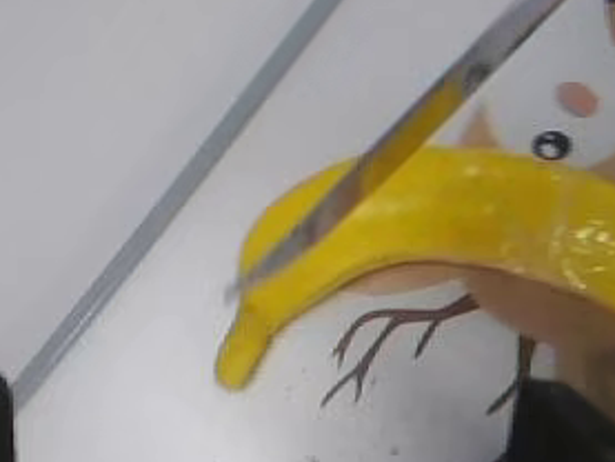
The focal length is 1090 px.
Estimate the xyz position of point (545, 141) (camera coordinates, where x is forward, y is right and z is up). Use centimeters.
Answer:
(34.8, 7.5, 2.9)

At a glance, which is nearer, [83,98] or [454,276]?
[454,276]

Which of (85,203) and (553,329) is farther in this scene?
(85,203)

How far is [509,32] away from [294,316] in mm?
116

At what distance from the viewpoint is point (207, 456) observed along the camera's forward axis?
0.34 metres

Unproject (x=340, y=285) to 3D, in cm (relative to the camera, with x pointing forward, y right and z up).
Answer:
(34.6, 1.0, -1.7)

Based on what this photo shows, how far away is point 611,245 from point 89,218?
0.17 m

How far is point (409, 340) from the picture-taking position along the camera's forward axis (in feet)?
1.12

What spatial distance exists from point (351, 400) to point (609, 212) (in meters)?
0.10

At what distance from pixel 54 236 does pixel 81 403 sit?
0.06 m

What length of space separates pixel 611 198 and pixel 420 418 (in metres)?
0.09

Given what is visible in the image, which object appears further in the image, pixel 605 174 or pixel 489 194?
pixel 605 174

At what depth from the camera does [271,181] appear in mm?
357

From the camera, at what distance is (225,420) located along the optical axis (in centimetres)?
34.4

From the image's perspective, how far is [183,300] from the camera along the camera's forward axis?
35.2 centimetres

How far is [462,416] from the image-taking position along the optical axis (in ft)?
1.10

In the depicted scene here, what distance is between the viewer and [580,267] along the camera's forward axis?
0.31 m

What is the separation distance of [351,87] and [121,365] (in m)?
0.12

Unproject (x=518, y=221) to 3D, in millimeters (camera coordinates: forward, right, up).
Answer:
(313, 59, 3)

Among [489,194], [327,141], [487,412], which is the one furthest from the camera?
[327,141]

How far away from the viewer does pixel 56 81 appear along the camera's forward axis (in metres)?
0.38

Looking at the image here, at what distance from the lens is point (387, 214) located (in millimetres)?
318

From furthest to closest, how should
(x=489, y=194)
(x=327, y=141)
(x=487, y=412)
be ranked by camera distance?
(x=327, y=141), (x=487, y=412), (x=489, y=194)
